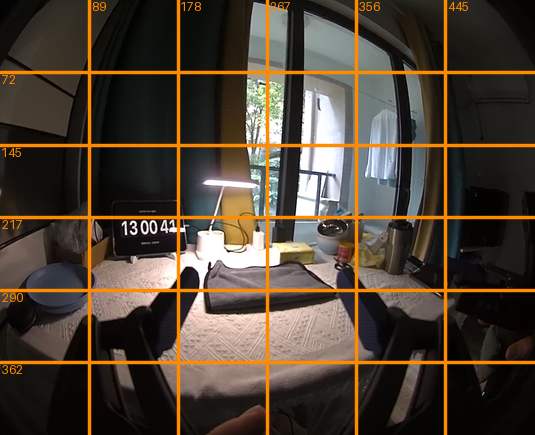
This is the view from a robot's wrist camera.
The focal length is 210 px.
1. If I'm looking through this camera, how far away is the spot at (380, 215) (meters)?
2.52 m
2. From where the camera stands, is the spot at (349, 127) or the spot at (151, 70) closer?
The spot at (151, 70)
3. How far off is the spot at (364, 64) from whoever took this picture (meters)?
2.07 m
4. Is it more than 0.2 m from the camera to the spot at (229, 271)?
Yep
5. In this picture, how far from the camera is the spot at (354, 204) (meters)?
2.60 m
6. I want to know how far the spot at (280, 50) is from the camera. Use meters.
1.99 m
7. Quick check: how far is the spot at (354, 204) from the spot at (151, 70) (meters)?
2.67 m
